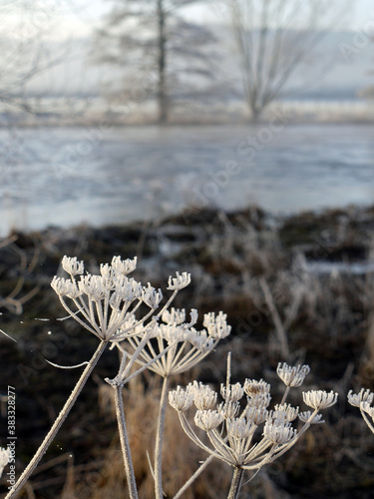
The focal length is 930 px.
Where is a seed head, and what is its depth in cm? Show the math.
Position in the image: (319, 398)
Endpoints: (302, 397), (337, 398)
Apparent size = √((337 − 302)² + (398 − 397)²) = 35 px
Real size ≈ 2.0 cm
Distance from the camera = focal length × real size / apparent size = 930 × 2.0 / 35 = 53.1 cm
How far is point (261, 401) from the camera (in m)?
0.551
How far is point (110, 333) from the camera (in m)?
0.526
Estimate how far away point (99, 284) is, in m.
0.517
